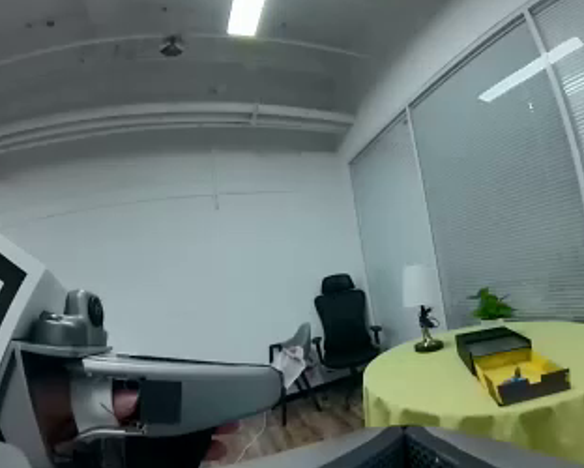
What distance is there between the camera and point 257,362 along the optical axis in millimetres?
2635

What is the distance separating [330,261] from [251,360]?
4.110 ft

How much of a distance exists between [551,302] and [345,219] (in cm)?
230.5

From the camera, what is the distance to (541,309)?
988mm

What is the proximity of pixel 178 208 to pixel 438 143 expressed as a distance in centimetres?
237.9

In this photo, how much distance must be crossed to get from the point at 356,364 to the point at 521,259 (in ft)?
5.42

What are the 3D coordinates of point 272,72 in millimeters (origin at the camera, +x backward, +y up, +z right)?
(-3068, 1731, -298)

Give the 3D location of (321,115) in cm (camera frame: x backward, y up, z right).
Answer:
(-283.1, 118.4, 23.5)

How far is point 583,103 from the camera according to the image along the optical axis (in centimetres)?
77.4

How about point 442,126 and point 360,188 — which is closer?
point 442,126

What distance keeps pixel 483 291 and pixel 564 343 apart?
41.1cm

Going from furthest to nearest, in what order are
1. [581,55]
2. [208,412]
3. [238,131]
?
[238,131]
[581,55]
[208,412]

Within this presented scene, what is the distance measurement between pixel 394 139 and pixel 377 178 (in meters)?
0.42

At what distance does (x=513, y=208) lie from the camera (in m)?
1.18

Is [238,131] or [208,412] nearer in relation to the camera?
[208,412]

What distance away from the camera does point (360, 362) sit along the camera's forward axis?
7.377ft

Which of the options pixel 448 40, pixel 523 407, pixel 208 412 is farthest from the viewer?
pixel 448 40

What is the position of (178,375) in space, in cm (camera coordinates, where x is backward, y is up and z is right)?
(-12.4, -6.0, -5.5)

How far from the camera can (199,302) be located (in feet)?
8.86

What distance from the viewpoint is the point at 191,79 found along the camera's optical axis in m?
2.92

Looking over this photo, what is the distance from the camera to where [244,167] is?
3.10 metres

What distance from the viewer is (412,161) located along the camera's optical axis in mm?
2019
